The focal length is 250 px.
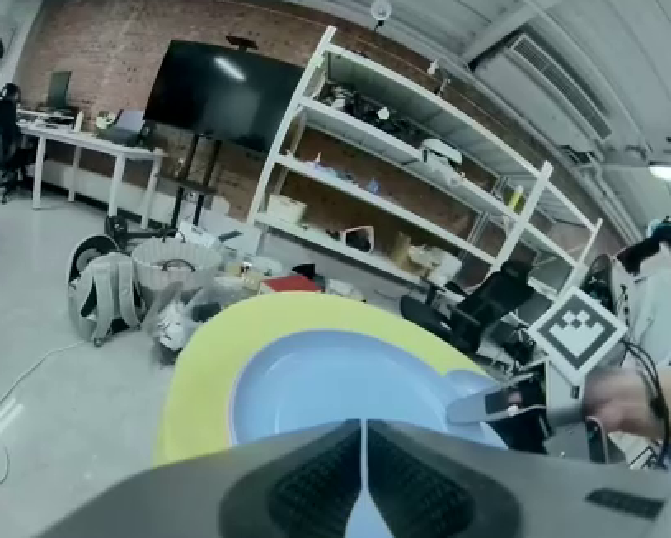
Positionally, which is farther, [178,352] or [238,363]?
[178,352]

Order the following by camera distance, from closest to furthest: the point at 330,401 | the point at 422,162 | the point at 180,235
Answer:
the point at 330,401 → the point at 180,235 → the point at 422,162

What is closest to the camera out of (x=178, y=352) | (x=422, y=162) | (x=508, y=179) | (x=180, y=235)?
(x=178, y=352)

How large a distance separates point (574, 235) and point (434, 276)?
89.59 inches

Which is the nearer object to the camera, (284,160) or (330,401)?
(330,401)

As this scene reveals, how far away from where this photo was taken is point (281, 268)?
1.873 m

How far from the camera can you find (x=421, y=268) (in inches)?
75.54

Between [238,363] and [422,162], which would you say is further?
[422,162]

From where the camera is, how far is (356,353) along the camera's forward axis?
311 mm

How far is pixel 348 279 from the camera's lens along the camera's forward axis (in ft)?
8.314

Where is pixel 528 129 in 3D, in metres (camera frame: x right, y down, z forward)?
(1.922, -1.509, 1.988)

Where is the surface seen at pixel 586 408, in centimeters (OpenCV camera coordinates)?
(19.4, 10.5, 11.9)

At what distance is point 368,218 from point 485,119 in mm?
1603

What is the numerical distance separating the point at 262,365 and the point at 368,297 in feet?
7.224

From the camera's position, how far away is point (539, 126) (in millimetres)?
1930

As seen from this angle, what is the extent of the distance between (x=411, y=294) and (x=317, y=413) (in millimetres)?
2528

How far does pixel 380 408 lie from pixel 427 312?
1530mm

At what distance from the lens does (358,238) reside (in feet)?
6.339

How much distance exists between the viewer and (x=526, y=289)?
51.95 inches

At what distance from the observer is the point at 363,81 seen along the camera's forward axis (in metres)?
1.759

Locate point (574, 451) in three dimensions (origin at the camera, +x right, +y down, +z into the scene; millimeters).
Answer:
(195, 146, 116)

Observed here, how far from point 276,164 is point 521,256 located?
112.45 inches

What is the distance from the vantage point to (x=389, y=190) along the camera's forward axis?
232.9cm
